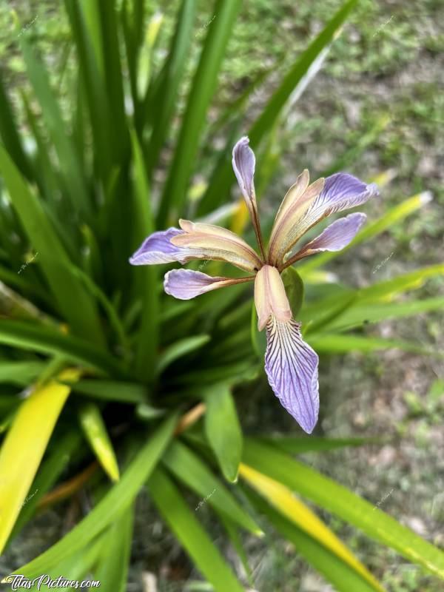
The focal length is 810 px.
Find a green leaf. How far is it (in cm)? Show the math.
Location: (144, 272)
Edge pixels: (133, 130), (149, 379)
Apparent span = √((149 − 133)² + (379 − 130)²) = 250 px
Physical span ≈ 12.0 cm
Depth = focal length × physical span / apparent span = 810 × 12.0 / 250 = 38.9 cm
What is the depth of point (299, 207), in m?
0.27
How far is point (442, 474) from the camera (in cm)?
52.1
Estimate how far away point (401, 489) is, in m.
0.51
